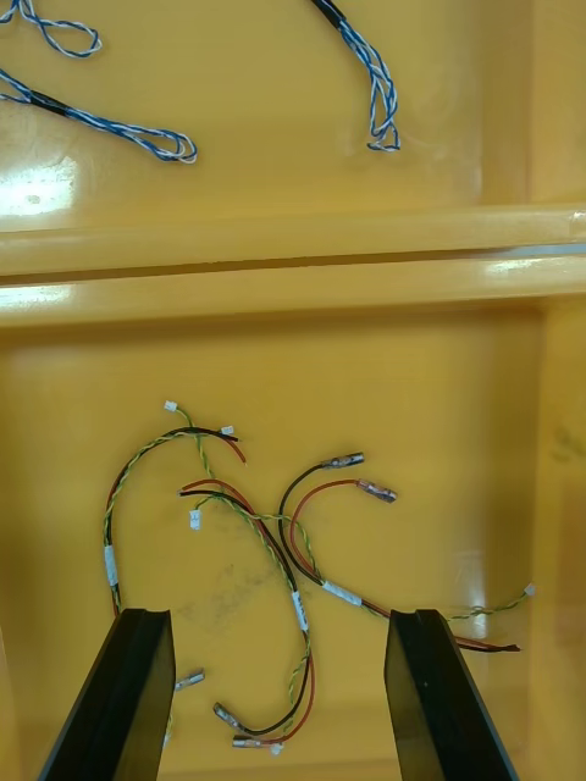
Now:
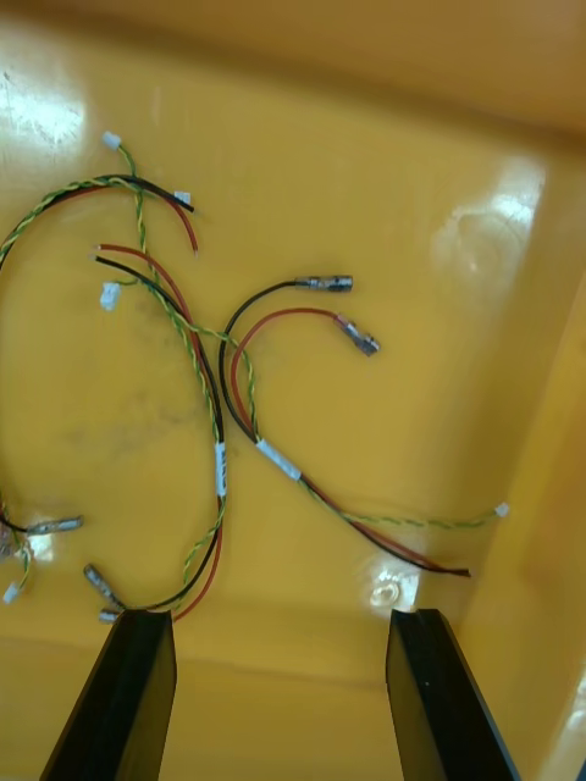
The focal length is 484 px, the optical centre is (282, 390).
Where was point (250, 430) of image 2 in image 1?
[315, 576]
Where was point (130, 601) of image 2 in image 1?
[253, 726]
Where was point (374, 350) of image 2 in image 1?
[393, 499]
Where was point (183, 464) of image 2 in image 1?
[271, 613]
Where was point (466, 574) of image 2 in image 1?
[516, 648]
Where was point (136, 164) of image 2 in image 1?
[190, 416]
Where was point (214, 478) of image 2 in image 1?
[296, 618]
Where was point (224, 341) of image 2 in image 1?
[280, 519]
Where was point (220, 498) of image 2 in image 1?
[304, 632]
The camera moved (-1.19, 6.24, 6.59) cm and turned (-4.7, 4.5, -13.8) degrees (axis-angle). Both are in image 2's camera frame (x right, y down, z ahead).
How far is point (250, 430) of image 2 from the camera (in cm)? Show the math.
Same point in image 1: (315, 576)
Lens distortion: small
Without the rotation = (315, 576) rotated by (4.7, -4.5, 13.8) degrees = (237, 530)
Disparity in y = 530 - 430 = 100 px
Pixels from centre = 530 - 390 = 140 px
Depth = (focal length × move down - pixels from centre × move ahead) / disparity = (484 × 6.24 - 140 × 6.59) / 100 = (3020.16 - 922.6) / 100 = 2097.56 / 100 = 21.0 cm
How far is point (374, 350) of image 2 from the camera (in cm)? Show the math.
Same point in image 1: (393, 499)
Lens distortion: small
Without the rotation = (393, 499) rotated by (4.7, -4.5, 13.8) degrees = (329, 475)
Disparity in y = 475 - 350 = 125 px
Pixels from centre = 475 - 390 = 85 px
Depth = (focal length × move down - pixels from centre × move ahead) / disparity = (484 × 6.24 - 85 × 6.59) / 125 = (3020.16 - 560.15) / 125 = 2460.01 / 125 = 19.7 cm
